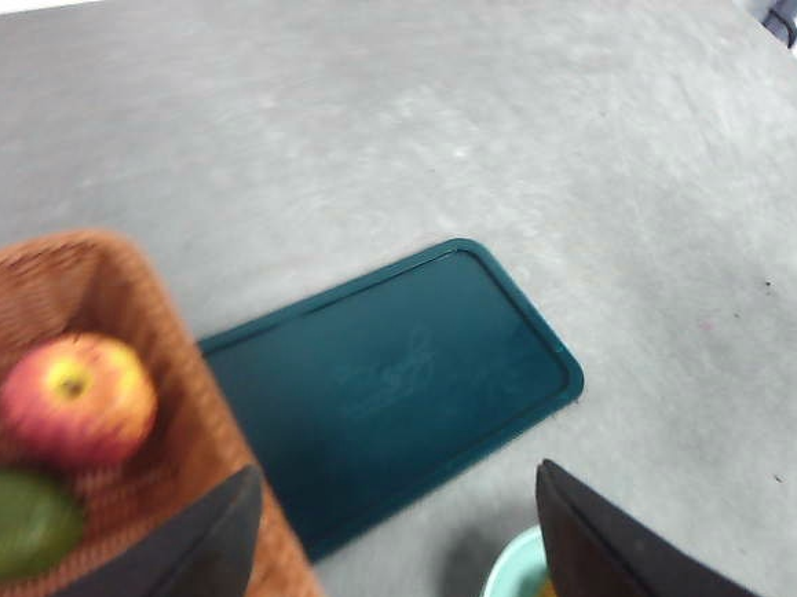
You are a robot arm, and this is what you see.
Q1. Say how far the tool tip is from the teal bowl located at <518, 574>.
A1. I'd put it at 28.9 cm.

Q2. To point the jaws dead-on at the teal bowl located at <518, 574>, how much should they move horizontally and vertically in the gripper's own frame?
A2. The gripper should go 6.9 cm right and 19.9 cm down.

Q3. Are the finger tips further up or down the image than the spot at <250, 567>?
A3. In the image, the finger tips appear further up.

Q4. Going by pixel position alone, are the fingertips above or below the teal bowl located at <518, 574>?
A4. In the 2D image, the fingertips are above the teal bowl located at <518, 574>.

